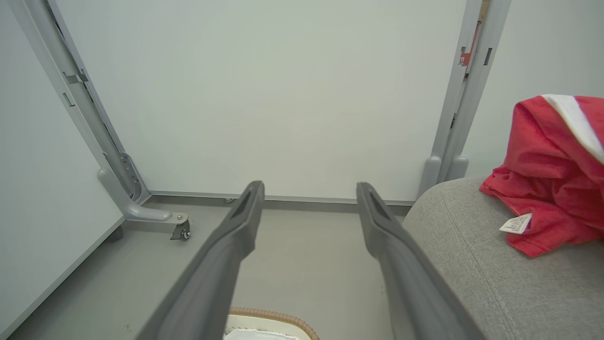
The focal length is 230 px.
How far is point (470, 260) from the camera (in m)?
0.264
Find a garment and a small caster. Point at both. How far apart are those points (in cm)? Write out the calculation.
Garment: pixel (546, 182), depth ≈ 24.3 cm
Small caster: pixel (181, 234), depth ≈ 72.4 cm
Offset in the image plane ≈ 67.2 cm
Depth offset = 72.4 - 24.3 = 48.1 cm
Straight-line distance = √(offset in the image plane² + depth offset²) = √(67.2² + 48.1²) = 82.6 cm
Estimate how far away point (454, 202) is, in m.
0.340
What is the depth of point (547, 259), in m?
0.226
